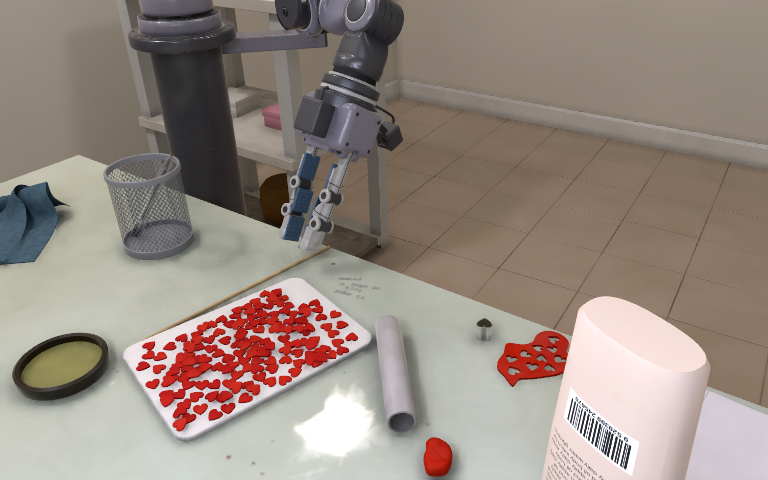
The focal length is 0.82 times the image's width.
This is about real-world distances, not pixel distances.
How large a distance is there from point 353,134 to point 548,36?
255.4 centimetres

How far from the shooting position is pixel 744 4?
2433 millimetres

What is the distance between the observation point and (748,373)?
1.59 m

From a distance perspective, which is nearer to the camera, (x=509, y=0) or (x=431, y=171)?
(x=431, y=171)

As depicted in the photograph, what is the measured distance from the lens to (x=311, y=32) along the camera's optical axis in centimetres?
72.0

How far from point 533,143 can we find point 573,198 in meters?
0.56

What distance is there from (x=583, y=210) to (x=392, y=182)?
75.9 cm

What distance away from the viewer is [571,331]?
175.4cm

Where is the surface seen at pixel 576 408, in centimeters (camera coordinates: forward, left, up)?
(33.3, -10.1, -8.8)

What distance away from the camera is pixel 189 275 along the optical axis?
696 millimetres

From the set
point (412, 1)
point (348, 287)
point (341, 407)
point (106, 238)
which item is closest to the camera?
point (341, 407)

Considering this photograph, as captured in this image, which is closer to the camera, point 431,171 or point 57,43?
point 57,43

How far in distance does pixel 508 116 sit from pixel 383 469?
2.93m

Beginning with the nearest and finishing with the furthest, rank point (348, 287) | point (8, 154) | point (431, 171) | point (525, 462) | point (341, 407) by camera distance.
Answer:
point (525, 462)
point (341, 407)
point (348, 287)
point (8, 154)
point (431, 171)

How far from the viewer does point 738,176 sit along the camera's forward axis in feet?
8.44

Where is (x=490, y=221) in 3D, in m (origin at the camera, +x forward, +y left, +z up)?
(2.303, -0.386, 0.067)

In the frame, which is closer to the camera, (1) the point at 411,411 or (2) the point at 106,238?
(1) the point at 411,411

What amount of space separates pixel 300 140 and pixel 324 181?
972mm

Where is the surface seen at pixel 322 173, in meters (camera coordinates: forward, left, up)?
(2.702, 0.262, 0.283)

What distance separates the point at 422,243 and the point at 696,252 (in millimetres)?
900

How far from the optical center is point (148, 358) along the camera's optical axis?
568mm

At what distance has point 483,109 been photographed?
129.14 inches

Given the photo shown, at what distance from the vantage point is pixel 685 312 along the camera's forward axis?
1814 mm
